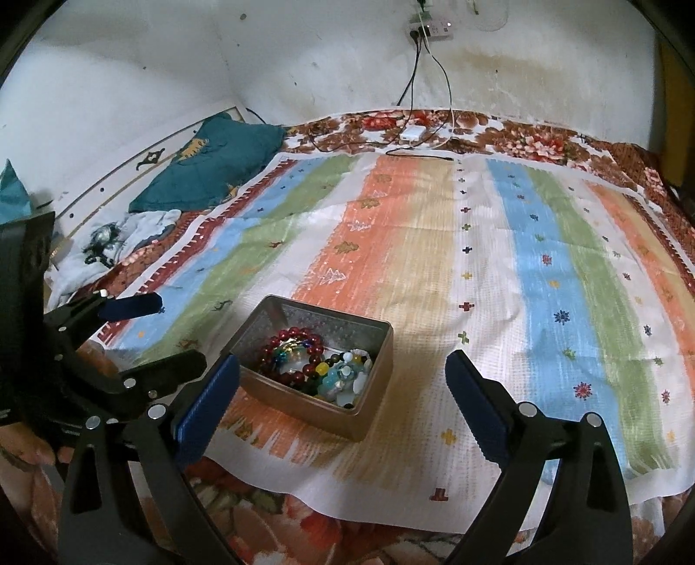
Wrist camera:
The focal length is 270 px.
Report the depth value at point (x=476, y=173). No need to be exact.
58 cm.

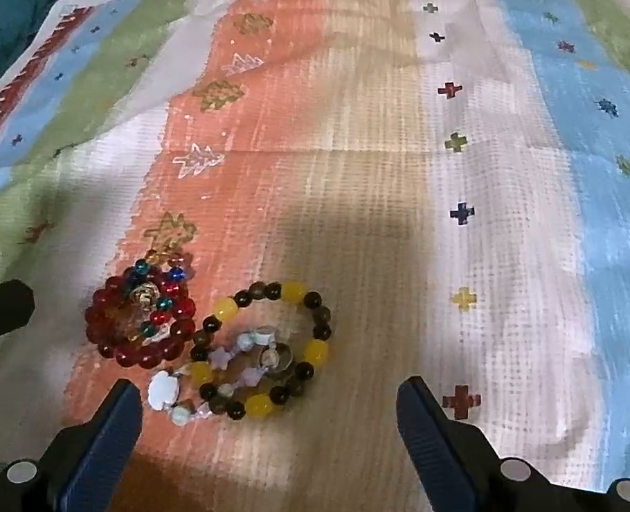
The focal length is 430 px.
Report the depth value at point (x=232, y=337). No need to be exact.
23 cm.

